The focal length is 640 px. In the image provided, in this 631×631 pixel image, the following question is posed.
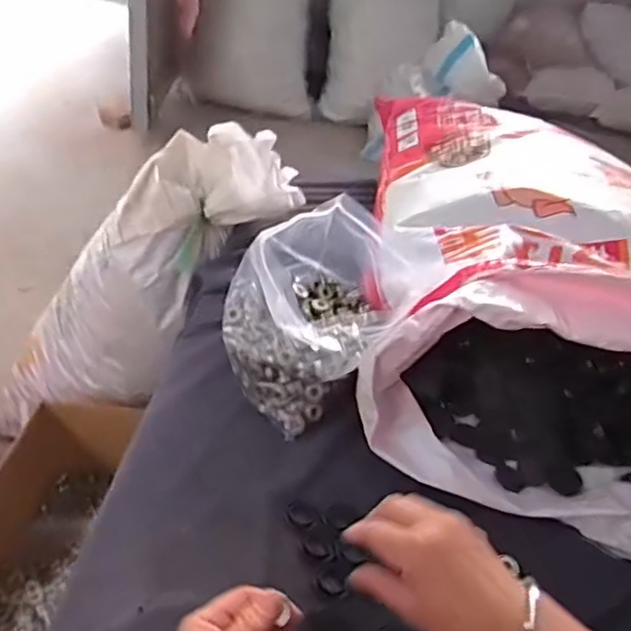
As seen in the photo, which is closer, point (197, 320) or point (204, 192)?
point (197, 320)

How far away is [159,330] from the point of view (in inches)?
37.15

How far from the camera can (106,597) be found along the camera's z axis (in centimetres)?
50.5

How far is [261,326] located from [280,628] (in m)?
0.321

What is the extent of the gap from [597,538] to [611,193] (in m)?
0.510

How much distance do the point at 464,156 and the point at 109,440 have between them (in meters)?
0.766

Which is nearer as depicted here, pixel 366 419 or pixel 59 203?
pixel 366 419

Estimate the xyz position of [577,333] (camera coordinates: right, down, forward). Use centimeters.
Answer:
(25.4, 1.7, 62.2)

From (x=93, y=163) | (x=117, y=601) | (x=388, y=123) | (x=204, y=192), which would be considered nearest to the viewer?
(x=117, y=601)

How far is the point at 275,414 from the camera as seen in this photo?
0.703m

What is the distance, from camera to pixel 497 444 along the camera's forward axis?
0.725 meters

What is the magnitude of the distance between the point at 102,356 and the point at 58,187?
47.53 inches

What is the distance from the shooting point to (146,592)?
52.4cm

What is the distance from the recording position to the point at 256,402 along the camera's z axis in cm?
70.9

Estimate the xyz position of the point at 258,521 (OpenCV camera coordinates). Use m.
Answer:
(-0.052, 0.188, 0.585)

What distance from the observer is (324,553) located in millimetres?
584

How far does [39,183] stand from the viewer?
2070 mm

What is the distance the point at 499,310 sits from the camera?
2.023 feet

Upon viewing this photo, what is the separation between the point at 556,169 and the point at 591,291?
435 mm

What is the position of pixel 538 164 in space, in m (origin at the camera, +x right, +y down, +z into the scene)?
(0.353, -0.238, 1.012)

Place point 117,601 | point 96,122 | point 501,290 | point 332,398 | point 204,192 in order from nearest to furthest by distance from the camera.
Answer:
point 117,601 < point 501,290 < point 332,398 < point 204,192 < point 96,122

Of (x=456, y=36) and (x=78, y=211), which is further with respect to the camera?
(x=456, y=36)

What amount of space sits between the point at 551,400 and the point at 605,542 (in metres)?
0.174
